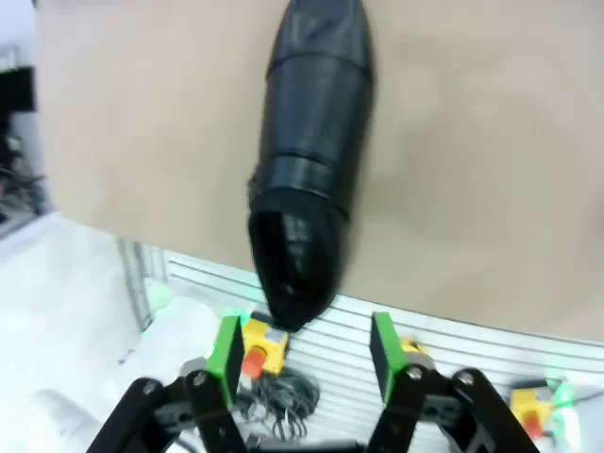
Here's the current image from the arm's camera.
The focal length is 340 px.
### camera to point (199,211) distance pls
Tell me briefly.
Estimated at 35.9 centimetres.

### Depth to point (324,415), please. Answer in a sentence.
I'd estimate 66.5 centimetres.

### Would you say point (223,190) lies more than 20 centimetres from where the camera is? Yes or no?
Yes

